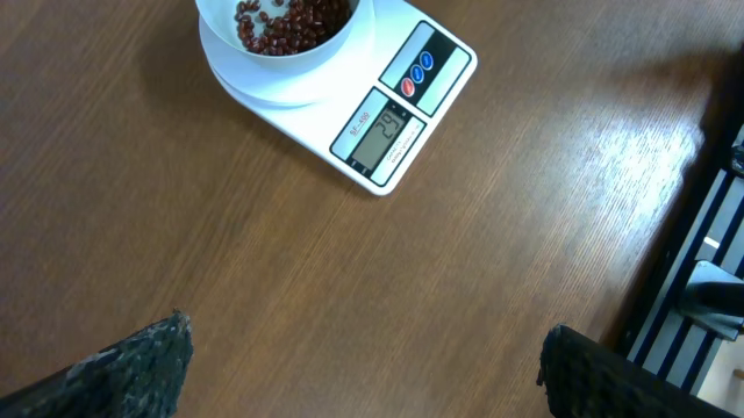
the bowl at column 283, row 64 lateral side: left
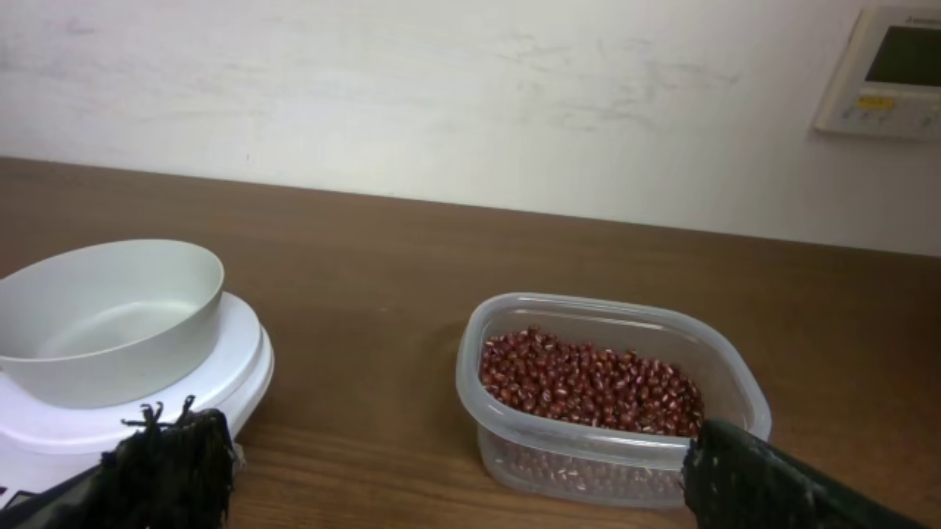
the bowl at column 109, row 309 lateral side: left
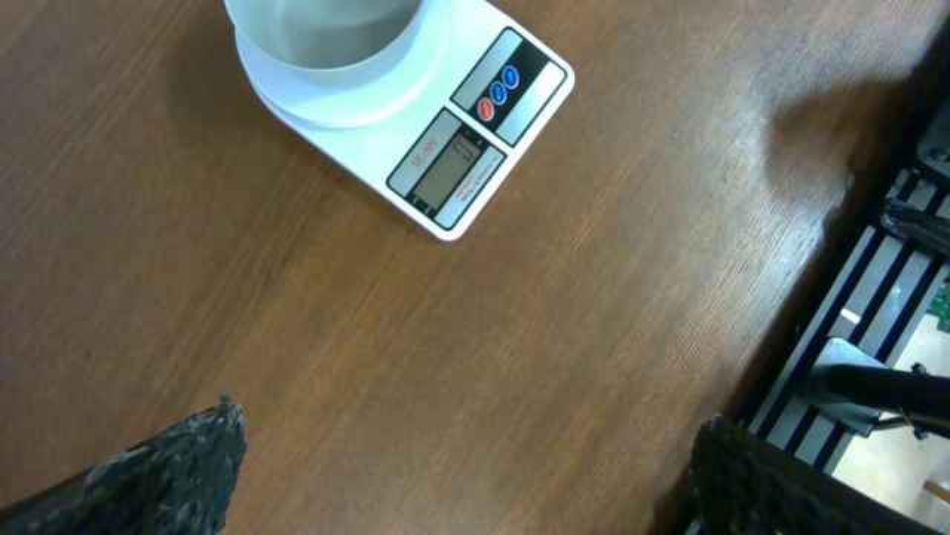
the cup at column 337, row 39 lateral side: left
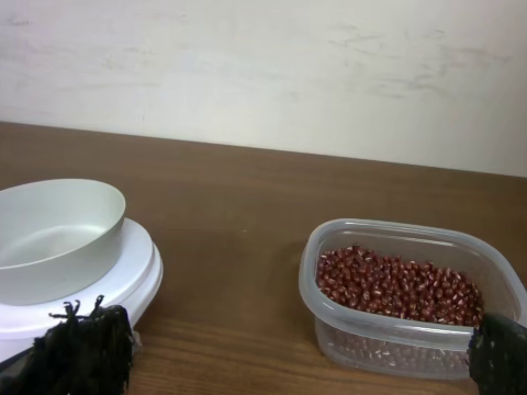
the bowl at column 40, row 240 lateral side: left
